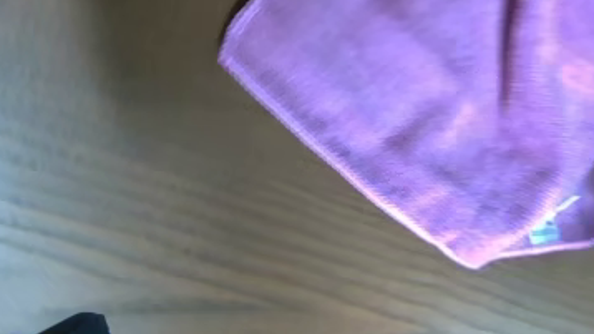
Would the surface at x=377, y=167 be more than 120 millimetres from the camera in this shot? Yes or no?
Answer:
yes
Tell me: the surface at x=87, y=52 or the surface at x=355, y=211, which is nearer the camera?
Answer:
It's the surface at x=87, y=52.
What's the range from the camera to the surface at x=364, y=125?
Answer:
Roughly 242 millimetres.
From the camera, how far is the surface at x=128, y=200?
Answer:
About 213 millimetres from the camera.
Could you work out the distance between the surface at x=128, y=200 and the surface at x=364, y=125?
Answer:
About 103 millimetres.
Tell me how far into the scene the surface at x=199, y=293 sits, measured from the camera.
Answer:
237 millimetres from the camera.
